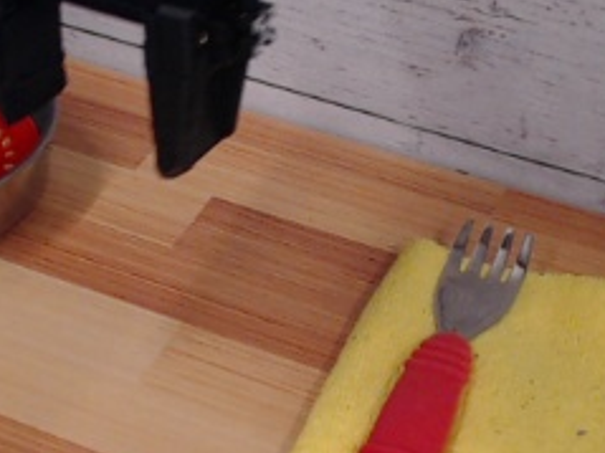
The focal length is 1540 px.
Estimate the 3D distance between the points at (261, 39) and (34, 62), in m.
0.082
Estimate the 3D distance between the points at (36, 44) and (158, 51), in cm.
6.4
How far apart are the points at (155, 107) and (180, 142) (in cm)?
1.1
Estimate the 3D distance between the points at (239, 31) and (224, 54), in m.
0.013
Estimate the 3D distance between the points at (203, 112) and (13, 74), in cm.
5.7
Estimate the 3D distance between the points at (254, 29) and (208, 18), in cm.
1.1
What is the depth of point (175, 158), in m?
0.393
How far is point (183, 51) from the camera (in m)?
0.368
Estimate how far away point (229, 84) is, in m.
0.399
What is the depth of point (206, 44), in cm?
37.0
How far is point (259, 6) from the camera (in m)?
0.370
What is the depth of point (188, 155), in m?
0.393
